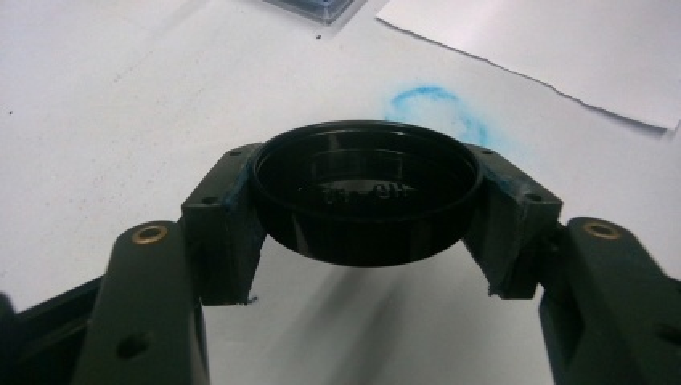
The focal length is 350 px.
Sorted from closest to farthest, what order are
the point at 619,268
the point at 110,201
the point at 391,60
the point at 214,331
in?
1. the point at 619,268
2. the point at 214,331
3. the point at 110,201
4. the point at 391,60

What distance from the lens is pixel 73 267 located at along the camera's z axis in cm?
14.0

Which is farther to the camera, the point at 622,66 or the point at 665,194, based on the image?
the point at 622,66

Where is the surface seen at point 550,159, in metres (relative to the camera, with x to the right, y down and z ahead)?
(0.089, -0.014, 0.145)

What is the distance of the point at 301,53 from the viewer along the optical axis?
0.184 meters

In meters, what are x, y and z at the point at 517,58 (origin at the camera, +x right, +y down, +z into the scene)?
(0.088, -0.066, 0.170)

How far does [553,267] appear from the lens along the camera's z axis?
74 millimetres

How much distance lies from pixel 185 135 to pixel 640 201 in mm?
196

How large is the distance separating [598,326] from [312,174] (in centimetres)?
7.4

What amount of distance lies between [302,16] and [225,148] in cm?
9.3

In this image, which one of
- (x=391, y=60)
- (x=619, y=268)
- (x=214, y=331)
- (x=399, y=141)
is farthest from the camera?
(x=391, y=60)

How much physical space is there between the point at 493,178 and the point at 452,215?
0.018 m

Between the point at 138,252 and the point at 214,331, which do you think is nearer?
the point at 138,252

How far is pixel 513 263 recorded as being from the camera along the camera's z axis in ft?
0.258

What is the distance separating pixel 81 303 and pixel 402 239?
2.51 inches

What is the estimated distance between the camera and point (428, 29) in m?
0.184

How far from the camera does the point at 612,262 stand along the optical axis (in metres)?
0.063

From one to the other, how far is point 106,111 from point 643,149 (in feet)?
0.817

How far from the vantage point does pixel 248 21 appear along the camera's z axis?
19.8 cm

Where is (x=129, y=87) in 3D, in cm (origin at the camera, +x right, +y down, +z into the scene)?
(-11.1, -5.5, 18.3)

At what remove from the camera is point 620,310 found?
0.175ft

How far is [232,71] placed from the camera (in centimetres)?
18.2

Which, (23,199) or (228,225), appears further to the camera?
(23,199)
